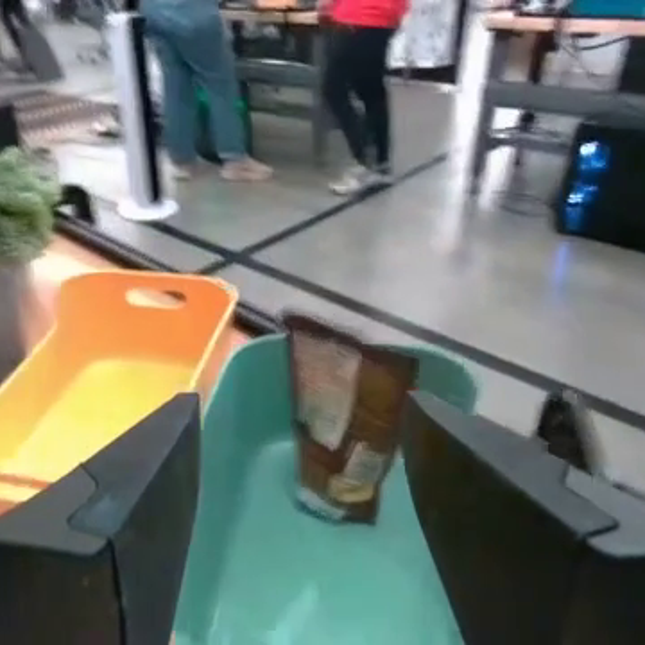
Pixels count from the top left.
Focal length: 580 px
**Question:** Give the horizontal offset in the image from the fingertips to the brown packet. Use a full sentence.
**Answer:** The lateral move that lines the hand up with the brown packet is 0.042 m right.

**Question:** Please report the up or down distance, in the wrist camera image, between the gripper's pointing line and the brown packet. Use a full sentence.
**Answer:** The vertical component of the brown packet's offset from the gripper axis, in the wrist image, is 0.107 m down.

